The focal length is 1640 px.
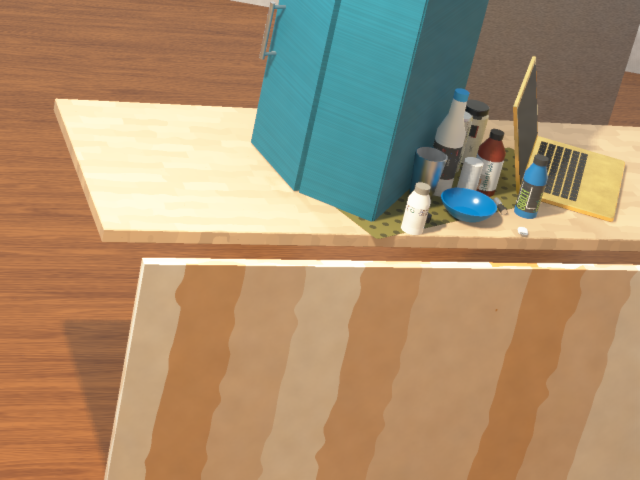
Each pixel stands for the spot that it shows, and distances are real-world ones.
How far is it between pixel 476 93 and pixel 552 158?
143.3 centimetres

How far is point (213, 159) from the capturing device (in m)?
3.402

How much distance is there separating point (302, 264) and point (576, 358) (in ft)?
2.075

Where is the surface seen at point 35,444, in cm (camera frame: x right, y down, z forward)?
(-68.1, 49.0, 393.7)

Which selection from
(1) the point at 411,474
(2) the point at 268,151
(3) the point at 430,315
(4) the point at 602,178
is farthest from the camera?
(4) the point at 602,178

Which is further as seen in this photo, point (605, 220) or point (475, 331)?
point (605, 220)

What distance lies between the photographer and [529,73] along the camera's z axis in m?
3.635

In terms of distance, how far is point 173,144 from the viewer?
342.4cm

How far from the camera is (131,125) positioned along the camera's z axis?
3.462 metres

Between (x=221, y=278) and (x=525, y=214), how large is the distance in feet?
2.910

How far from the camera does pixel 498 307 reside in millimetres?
3028

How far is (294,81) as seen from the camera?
10.858 feet

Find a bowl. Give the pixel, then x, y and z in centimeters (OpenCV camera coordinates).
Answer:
(468, 204), at (31.1, -7.4, 343.8)

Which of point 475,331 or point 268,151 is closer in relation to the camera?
point 475,331

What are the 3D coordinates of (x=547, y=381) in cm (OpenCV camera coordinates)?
(43.8, 27.2, 316.3)

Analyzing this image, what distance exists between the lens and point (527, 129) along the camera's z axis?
362.5cm

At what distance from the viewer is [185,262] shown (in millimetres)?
2776

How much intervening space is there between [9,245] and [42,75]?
3.882 feet

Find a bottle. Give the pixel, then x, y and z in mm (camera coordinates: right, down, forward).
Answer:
(417, 210), at (193, -59, 3262)
